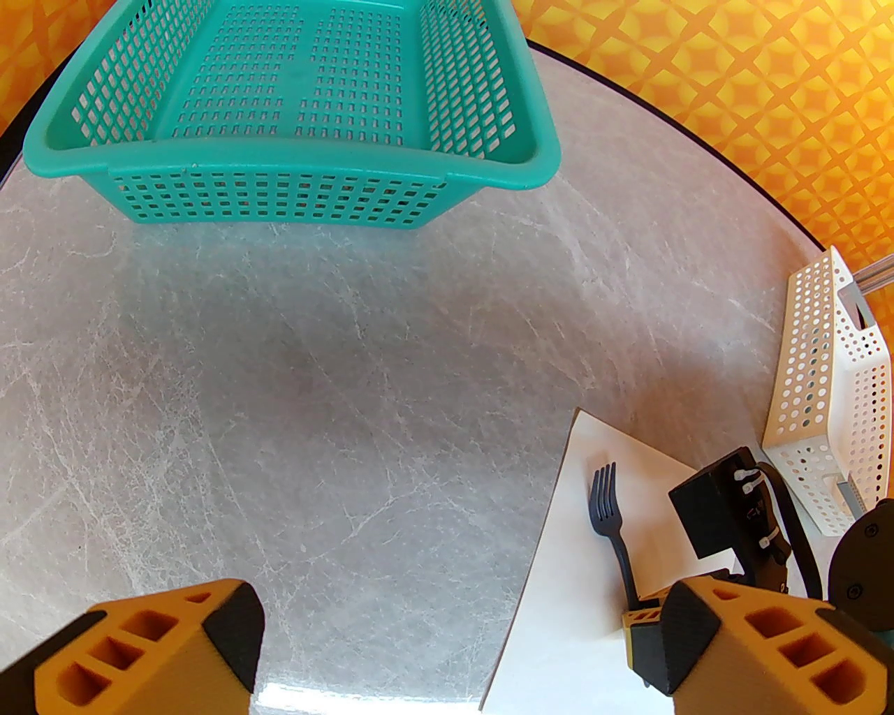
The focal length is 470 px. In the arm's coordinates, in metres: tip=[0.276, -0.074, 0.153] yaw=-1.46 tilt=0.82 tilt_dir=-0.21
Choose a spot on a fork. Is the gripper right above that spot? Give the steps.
Fork: at (606, 519)
Spot straight below the gripper: (333, 542)
Gap right in the image ≈ 0.166 m
Gap up in the image ≈ 0.008 m
Image right, in the arm's axes = (cos(yaw), sin(yaw)) = (cos(-1.46), sin(-1.46)) = (0.111, -0.994)
Image up, in the arm's axes = (-sin(yaw), cos(yaw)) = (0.994, 0.111)
Move = gap right × image right + gap up × image up = 0.166 × (0.111, -0.994) + 0.008 × (0.994, 0.111) = (0.026, -0.164) m
Goal = tip + move = (0.276, -0.074) + (0.026, -0.164) = (0.302, -0.238) m
Distance to move = √(0.026² + (-0.164)²) = 0.166 m
Lined up (within 0.02 m)? 0.166 ≥ 0.02, so no
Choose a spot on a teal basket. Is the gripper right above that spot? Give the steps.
Teal basket: at (191, 110)
Spot straight below the gripper: (333, 542)
Gap right in the image ≈ -0.132 m
Gap up in the image ≈ 0.268 m
Image right, in the arm's axes = (cos(yaw), sin(yaw)) = (cos(-1.46), sin(-1.46)) = (0.111, -0.994)
Image up, in the arm's axes = (-sin(yaw), cos(yaw)) = (0.994, 0.111)
Move = gap right × image right + gap up × image up = -0.132 × (0.111, -0.994) + 0.268 × (0.994, 0.111) = (0.252, 0.161) m
Goal = tip + move = (0.276, -0.074) + (0.252, 0.161) = (0.528, 0.087) m
Distance to move = √(0.252² + 0.161²) = 0.299 m
Lined up (within 0.02 m)? 0.299 ≥ 0.02, so no
